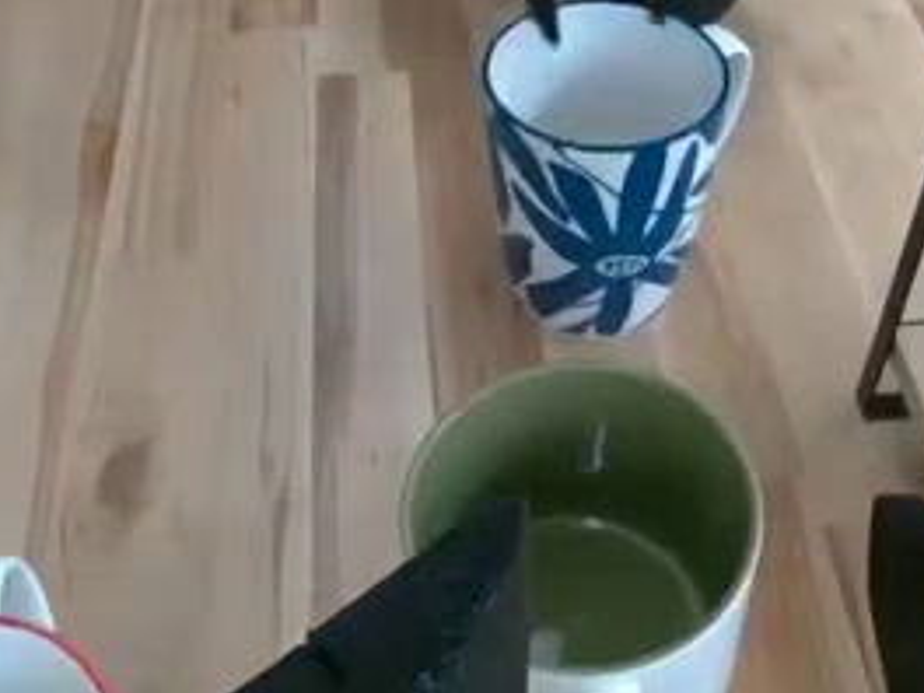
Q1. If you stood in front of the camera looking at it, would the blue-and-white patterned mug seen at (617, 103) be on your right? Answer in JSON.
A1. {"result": "no"}

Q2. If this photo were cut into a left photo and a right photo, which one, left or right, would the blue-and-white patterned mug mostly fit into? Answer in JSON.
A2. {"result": "right"}

